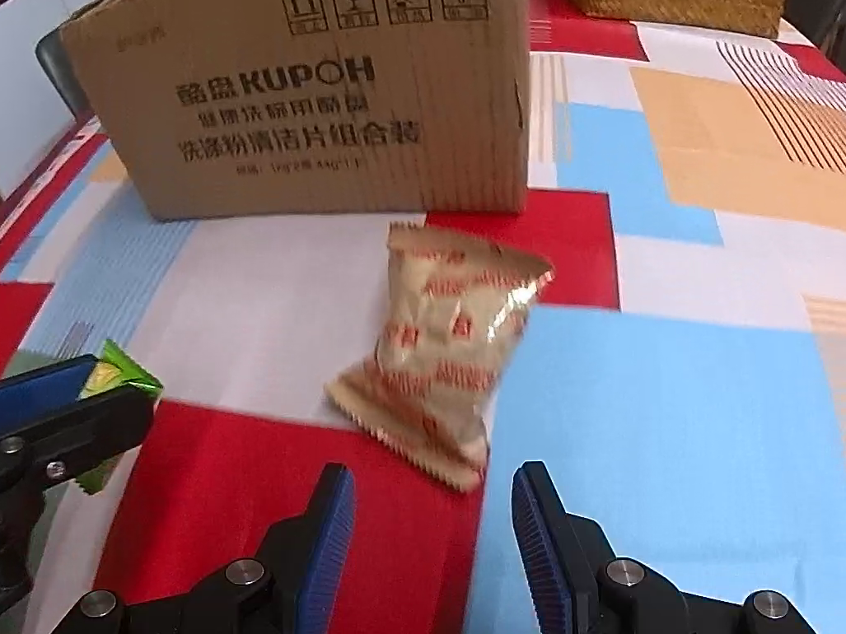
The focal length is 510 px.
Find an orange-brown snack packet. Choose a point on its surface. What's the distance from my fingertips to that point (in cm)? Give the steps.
Where the fingertips would meet: pixel (438, 479), depth ≈ 12.9 cm
Orange-brown snack packet: pixel (460, 291), depth ≈ 17.2 cm
Forward = object depth − fingertip depth = 17.2 − 12.9 = 4.3 cm
Right of the fingertips ≈ 0.8 cm
Down from the fingertips ≈ -5.3 cm
Distance = √(forward² + right² + down²) = √(4.3² + 0.8² + (-5.3)²) = 6.9 cm
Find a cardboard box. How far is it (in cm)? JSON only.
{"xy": [341, 60], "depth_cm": 18.9}
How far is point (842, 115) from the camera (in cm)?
30.9
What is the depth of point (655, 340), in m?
0.201
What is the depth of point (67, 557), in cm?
16.7
